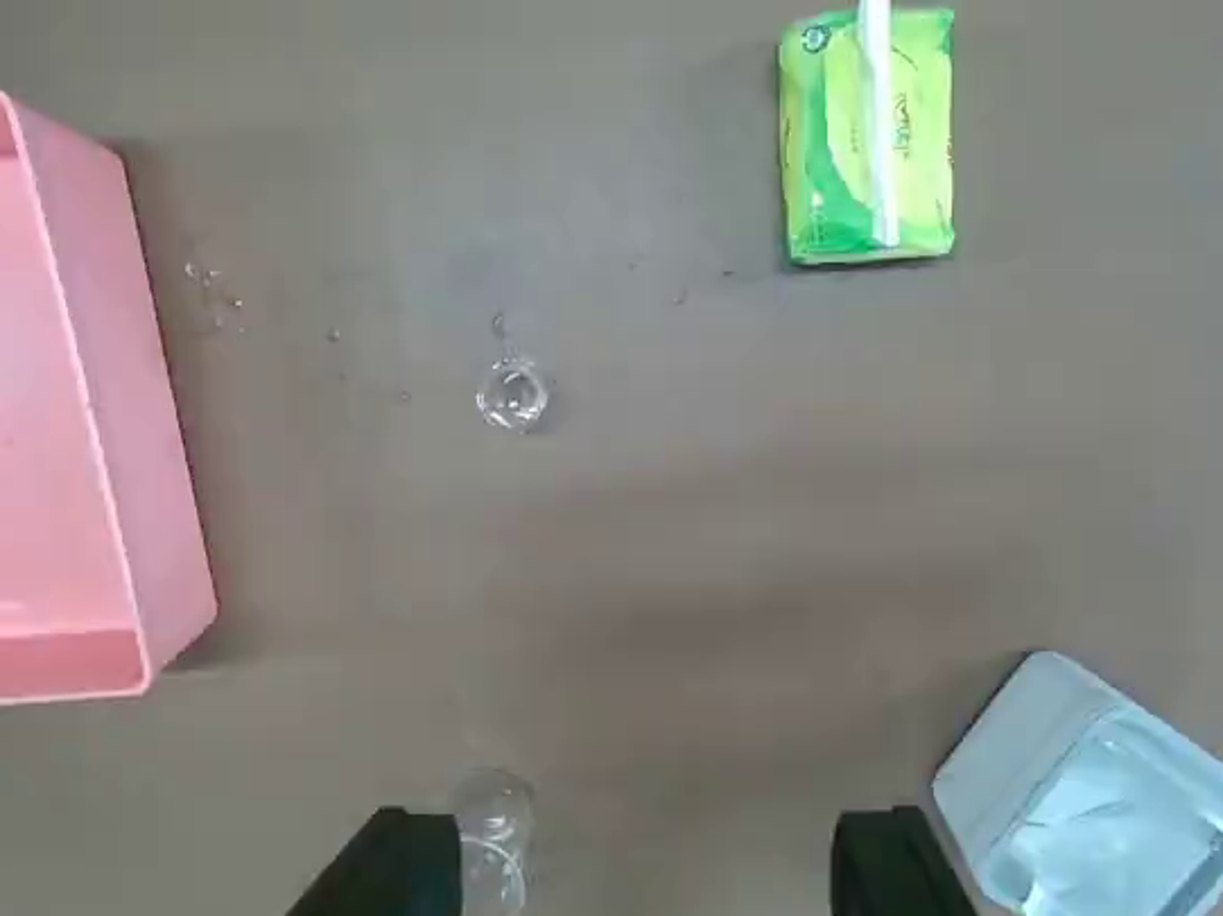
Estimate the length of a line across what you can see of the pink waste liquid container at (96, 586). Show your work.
Physical size ≈ 31.5 cm
Opposite edges: (97, 145), (97, 695)
Size in the image = 695 − 145 = 550 px
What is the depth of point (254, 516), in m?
0.580
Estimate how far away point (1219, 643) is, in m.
0.637
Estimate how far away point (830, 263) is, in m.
0.530
